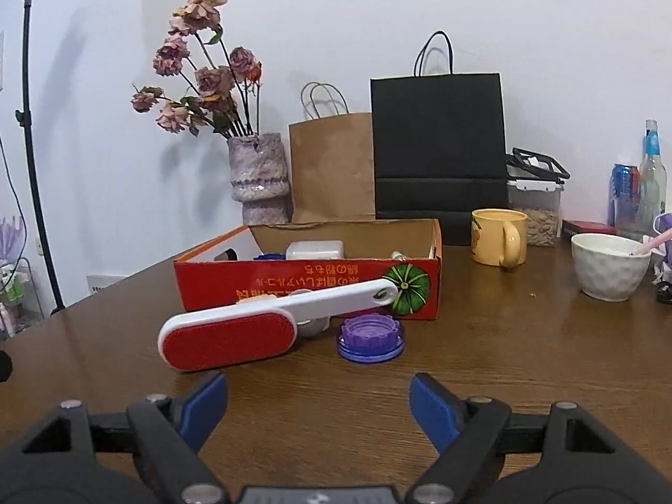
Input: Drawing a vertical divider line midway between the purple lid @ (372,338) and the yellow mug, which side of it is the purple lid on, left or right?
Output: left
Input: Would the yellow mug be right of centre in a horizontally flipped copy of this image?
Output: no
Input: To push the container @ (534,197) out of the shot without it ever being centred, should the camera turn left or right?
Output: left
Input: To crop the purple lid out of the photo while keeping the yellow mug, which edge should you trim from: bottom or top?
Output: bottom
